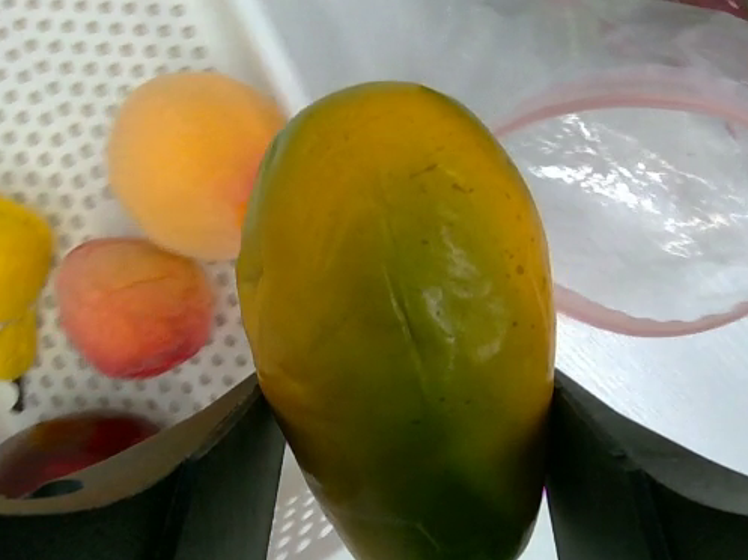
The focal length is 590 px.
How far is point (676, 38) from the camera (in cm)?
29.8
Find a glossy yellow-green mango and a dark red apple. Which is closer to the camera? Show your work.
Glossy yellow-green mango: at (399, 313), depth: about 9.5 cm
Dark red apple: at (45, 449), depth: about 24.8 cm
Depths: 9.5 < 24.8
Answer: glossy yellow-green mango
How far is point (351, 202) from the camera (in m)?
0.094
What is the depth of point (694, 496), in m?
0.068
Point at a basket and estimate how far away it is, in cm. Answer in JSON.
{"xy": [60, 73], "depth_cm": 29.4}
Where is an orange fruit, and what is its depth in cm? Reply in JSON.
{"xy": [188, 155], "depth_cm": 22.0}
